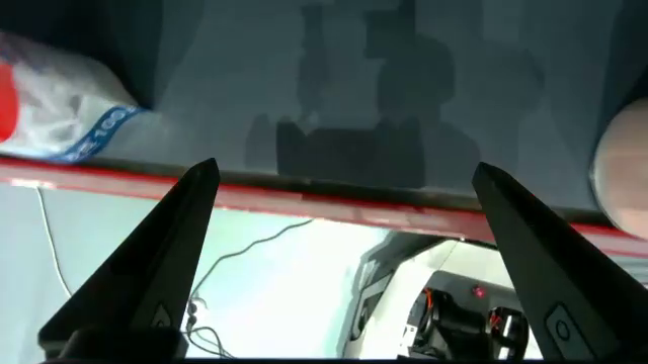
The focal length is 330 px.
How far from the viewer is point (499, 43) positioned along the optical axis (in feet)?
0.583

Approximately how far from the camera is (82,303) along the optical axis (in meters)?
0.072

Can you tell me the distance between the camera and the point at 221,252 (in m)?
1.109

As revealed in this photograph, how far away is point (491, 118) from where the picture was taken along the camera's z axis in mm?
180

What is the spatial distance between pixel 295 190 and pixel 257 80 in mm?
67

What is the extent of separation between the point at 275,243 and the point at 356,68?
37.35 inches

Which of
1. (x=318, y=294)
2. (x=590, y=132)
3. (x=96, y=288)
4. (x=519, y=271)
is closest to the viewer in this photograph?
(x=96, y=288)

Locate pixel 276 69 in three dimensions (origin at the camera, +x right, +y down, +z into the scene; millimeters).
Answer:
(-25, -67, 190)

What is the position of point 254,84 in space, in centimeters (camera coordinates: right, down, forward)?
(-3.8, -5.9, 19.2)

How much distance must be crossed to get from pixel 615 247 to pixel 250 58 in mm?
228

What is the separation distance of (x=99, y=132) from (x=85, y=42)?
0.206ft

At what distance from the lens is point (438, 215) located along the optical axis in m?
0.188

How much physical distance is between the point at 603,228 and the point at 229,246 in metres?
1.043

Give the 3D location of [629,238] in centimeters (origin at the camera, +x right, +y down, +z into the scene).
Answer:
(16.4, 2.7, 17.7)

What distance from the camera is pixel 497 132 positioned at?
18.0 cm

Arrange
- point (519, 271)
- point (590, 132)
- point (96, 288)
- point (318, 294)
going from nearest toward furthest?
point (96, 288), point (519, 271), point (590, 132), point (318, 294)

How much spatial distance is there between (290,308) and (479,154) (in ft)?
3.362

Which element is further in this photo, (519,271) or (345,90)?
(345,90)

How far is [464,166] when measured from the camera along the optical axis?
7.17 inches

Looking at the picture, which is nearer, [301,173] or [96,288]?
[96,288]

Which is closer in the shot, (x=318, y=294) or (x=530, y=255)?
(x=530, y=255)

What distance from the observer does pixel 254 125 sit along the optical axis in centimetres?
19.3

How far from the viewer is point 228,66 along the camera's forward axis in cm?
19.3
